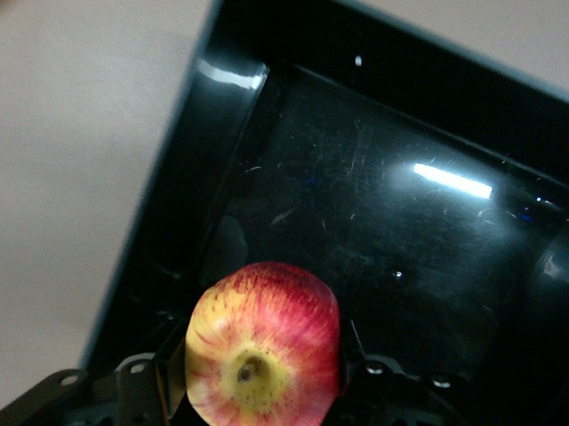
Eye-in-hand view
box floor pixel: column 355, row 195
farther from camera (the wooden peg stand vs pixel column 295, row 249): No wooden peg stand visible
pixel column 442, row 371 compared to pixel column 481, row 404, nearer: pixel column 481, row 404
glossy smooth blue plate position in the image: Not in frame
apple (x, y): column 263, row 346
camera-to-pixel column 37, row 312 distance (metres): 0.291
